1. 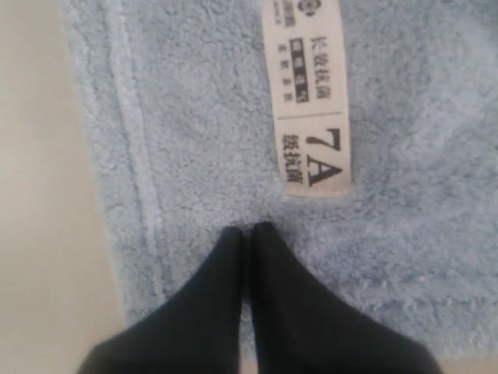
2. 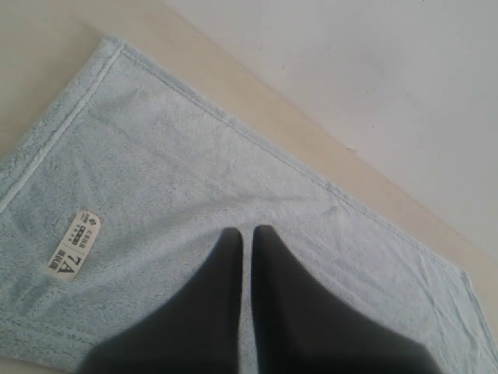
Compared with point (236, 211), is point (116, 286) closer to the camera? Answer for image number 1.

No.

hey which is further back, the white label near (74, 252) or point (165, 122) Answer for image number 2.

Point (165, 122) is farther.

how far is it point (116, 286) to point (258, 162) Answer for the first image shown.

Approximately 72 mm.

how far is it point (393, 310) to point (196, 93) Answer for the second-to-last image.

Just about 84 mm.

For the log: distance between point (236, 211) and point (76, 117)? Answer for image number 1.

Roughly 64 mm in a straight line.

